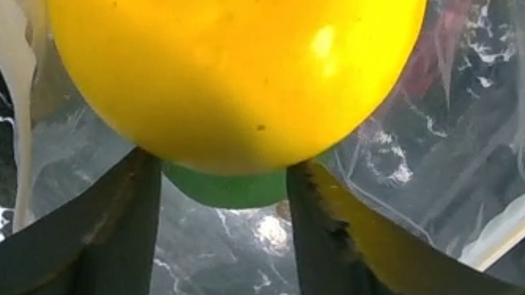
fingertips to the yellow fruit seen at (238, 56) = 4.3 cm
